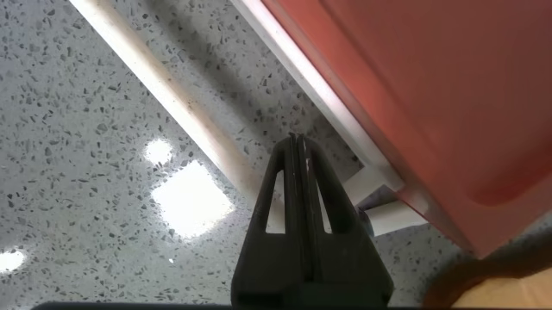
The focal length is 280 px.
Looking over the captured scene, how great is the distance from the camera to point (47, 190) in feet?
0.540

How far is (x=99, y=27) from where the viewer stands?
10.8 cm

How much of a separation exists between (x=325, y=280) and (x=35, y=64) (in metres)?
0.185

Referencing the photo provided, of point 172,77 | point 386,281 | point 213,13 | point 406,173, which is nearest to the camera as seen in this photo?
point 386,281

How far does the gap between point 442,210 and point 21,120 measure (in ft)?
0.693

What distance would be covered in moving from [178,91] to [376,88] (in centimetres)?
7.7

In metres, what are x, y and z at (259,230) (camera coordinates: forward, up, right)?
(0.081, -0.021, -0.004)

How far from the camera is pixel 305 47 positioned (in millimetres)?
87

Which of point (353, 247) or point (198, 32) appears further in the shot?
point (198, 32)

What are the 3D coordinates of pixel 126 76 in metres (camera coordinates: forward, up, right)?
(0.153, 0.045, -0.081)

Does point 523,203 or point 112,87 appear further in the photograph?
point 112,87

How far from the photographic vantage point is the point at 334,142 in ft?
0.522

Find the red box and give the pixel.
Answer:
(431, 86)

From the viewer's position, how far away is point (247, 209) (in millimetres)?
167

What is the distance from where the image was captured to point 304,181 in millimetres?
96

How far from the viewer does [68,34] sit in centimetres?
14.9

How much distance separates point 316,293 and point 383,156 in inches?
2.30

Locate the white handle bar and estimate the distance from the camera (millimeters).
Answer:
(172,95), 113 millimeters

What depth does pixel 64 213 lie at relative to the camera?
16.7 cm
